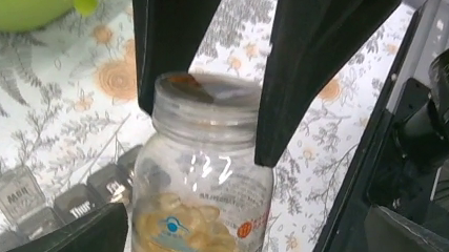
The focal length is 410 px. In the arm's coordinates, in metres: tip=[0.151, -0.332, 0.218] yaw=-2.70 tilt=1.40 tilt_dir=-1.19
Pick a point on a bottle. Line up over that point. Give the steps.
Bottle: pixel (201, 192)
Going straight down, the gripper lands at: (246, 215)
Gap right in the image ≈ -0.021 m
Gap up in the image ≈ -0.002 m
Image right, in the arm's axes = (cos(yaw), sin(yaw)) = (cos(-2.70), sin(-2.70)) = (-0.904, -0.427)
Image up, in the arm's axes = (-sin(yaw), cos(yaw)) = (0.427, -0.904)
Move = gap right × image right + gap up × image up = -0.021 × (-0.904, -0.427) + (-0.002) × (0.427, -0.904) = (0.018, 0.011) m
Target = tip + move = (0.151, -0.332) + (0.018, 0.011) = (0.169, -0.321) m
Length of the move = √(0.018² + 0.011²) = 0.021 m
Lined up already (within 0.02 m)? 0.021 ≥ 0.02, so no
